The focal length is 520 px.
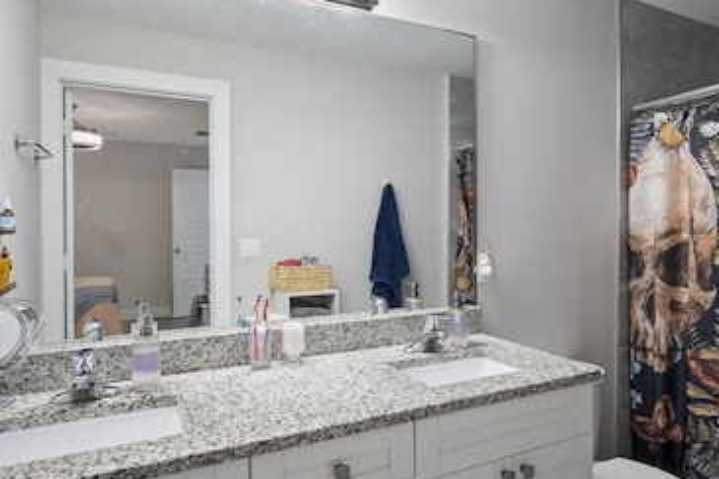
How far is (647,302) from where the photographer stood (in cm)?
226

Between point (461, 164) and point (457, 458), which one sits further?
point (461, 164)

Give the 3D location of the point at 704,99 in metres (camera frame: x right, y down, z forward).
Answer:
(1.54, -0.63, 2.26)

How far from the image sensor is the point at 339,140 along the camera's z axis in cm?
182

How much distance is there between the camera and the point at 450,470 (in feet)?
4.31

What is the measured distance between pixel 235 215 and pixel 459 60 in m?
1.03

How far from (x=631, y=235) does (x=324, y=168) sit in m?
1.48

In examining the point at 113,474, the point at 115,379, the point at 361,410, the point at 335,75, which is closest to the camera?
the point at 113,474

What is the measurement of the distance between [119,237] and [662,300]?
6.95 ft

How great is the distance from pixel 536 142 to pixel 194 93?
4.43 feet

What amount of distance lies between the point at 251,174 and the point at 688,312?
183 centimetres

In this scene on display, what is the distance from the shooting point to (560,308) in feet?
7.24

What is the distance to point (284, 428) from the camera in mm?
1127

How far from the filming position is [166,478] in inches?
39.8

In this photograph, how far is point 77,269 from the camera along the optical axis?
1.49 meters

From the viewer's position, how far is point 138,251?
1548 millimetres

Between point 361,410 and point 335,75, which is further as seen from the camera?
point 335,75

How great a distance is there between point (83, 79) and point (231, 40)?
1.43 ft

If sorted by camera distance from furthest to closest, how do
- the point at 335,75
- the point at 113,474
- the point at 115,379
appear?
the point at 335,75 > the point at 115,379 > the point at 113,474

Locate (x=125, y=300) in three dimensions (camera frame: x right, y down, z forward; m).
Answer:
(-0.67, 0.17, 1.54)

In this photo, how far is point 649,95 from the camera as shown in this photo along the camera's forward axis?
2.40 meters

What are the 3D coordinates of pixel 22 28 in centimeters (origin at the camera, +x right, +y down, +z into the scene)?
(-90, -57, 142)

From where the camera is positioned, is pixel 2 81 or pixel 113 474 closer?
pixel 113 474
